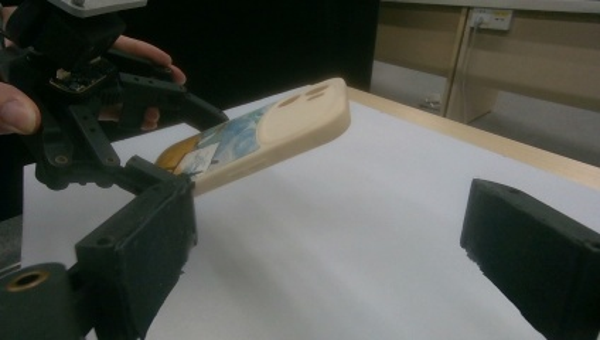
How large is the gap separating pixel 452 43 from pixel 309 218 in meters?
1.63

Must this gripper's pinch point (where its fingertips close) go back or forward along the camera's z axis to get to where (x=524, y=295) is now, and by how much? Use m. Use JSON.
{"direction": "back", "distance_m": 0.038}

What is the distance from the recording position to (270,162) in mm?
175

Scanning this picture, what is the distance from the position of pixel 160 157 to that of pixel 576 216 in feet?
1.27

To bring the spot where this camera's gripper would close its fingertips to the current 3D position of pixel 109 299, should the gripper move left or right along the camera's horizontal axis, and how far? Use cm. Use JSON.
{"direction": "left", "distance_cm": 4.5}

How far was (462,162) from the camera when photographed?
385 millimetres

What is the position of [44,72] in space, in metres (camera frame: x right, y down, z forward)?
(-0.147, -0.056, 0.176)

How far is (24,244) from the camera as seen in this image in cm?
29.4

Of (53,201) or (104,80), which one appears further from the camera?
(53,201)

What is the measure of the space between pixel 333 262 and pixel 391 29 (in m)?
1.86

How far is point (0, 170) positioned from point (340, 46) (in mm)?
1305

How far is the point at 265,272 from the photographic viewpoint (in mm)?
256

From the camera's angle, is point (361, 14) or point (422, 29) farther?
point (422, 29)

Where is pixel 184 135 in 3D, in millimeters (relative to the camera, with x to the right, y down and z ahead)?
(-179, -54, 477)

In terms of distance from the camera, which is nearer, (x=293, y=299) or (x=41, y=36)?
(x=41, y=36)

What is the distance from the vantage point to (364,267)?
257mm

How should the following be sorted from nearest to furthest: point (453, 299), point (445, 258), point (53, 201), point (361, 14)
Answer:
point (453, 299) → point (445, 258) → point (53, 201) → point (361, 14)

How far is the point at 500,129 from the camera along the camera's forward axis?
71.40 inches

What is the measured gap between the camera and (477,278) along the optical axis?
24.2 centimetres

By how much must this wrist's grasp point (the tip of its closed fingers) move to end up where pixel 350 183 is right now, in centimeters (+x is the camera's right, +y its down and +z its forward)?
(4.9, 0.9, 24.5)

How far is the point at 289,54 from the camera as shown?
1.21m

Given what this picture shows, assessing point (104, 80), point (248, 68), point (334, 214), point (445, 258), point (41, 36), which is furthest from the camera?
point (248, 68)

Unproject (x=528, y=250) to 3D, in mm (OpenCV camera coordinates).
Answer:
(55, 19, 73)

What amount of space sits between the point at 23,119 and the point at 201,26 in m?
0.85

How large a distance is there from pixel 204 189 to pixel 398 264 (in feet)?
0.56

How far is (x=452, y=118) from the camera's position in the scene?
175.4 cm

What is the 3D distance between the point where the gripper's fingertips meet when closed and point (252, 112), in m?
0.14
